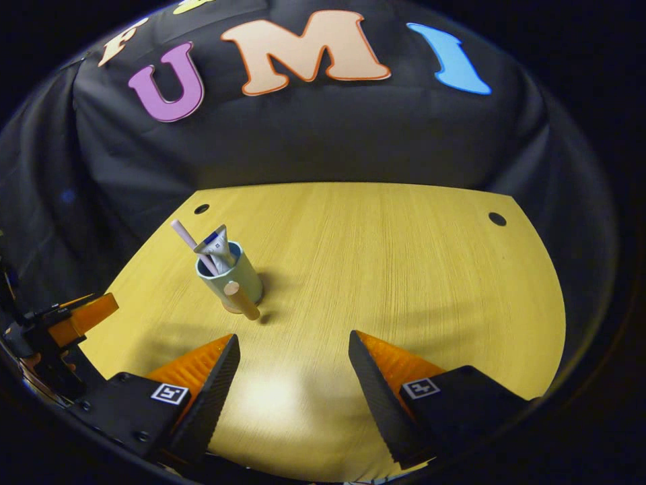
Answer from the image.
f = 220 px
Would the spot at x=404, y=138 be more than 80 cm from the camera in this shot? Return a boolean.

false

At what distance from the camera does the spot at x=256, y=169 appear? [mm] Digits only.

573

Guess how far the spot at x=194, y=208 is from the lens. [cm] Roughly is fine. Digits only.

69

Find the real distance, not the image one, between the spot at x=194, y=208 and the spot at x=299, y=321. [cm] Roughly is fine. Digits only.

63

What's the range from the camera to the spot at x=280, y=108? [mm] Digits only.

416

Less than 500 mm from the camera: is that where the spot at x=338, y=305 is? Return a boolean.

true

